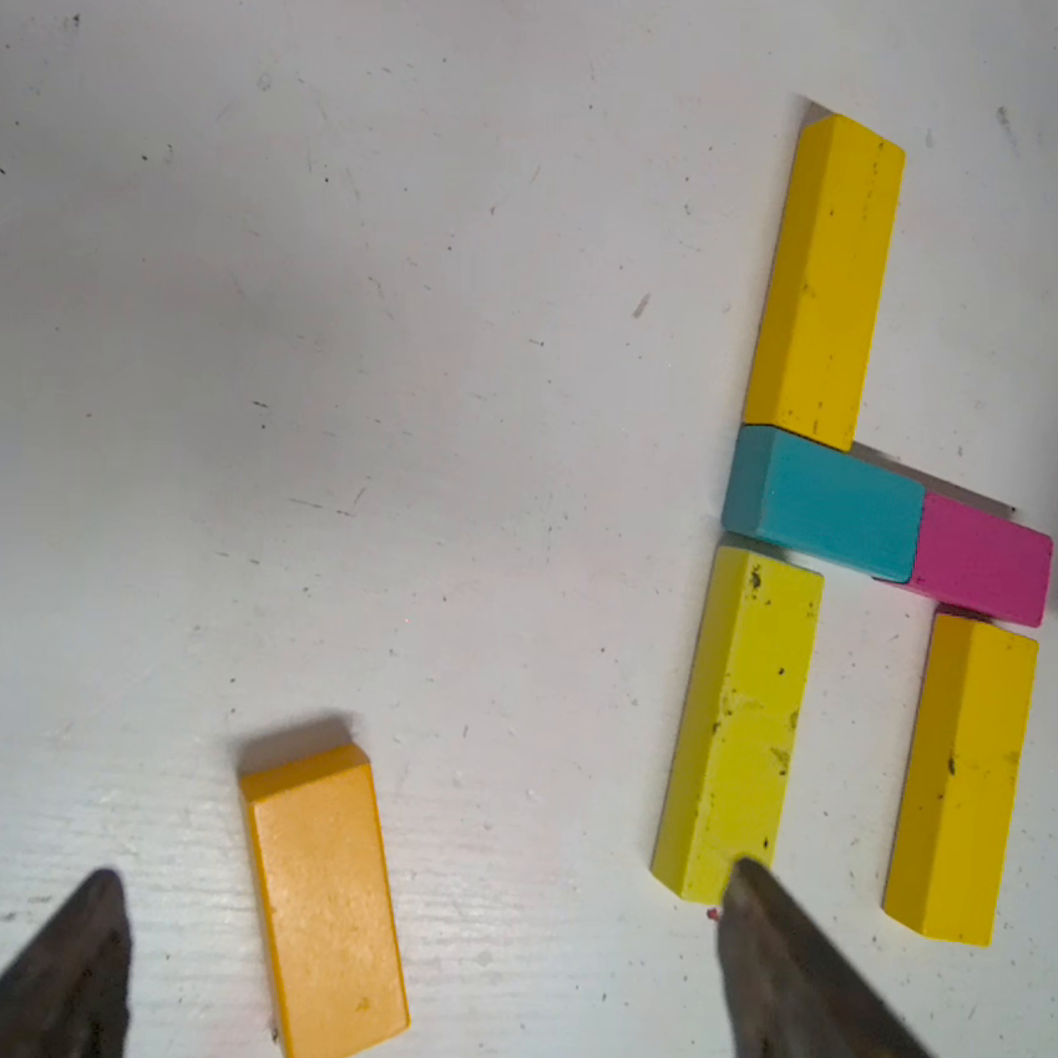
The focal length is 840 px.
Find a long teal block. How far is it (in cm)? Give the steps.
Position in the image: (824, 506)
Endpoints: (809, 554), (841, 453)
Size in pixels = √((841 - 809)² + (554 - 453)²) = 106 px
True size ≈ 2.9 cm
Depth = focal length × true size / size in pixels = 840 × 2.9 / 106 = 23.0 cm
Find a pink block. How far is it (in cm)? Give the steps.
Position in the image: (982, 568)
Endpoints: (969, 609), (995, 517)
Size in pixels = √((995 - 969)² + (609 - 517)²) = 96 px
True size ≈ 2.8 cm
Depth = focal length × true size / size in pixels = 840 × 2.8 / 96 = 24.5 cm
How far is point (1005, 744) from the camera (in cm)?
25.9
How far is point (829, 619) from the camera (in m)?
0.256
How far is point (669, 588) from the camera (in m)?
0.236
